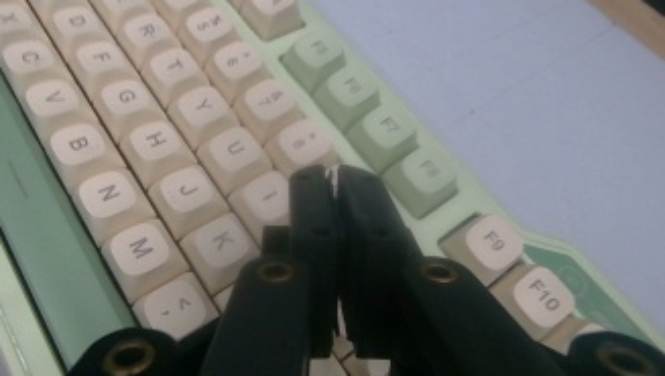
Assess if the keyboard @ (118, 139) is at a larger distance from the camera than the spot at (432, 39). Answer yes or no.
No
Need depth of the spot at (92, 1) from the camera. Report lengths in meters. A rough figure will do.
~0.15 meters
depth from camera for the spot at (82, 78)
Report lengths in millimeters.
~135 millimeters
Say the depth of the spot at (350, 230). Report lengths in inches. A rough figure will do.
~3 inches
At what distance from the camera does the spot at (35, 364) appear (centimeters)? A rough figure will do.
~10 centimeters
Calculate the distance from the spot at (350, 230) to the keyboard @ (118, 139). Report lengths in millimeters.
~85 millimeters
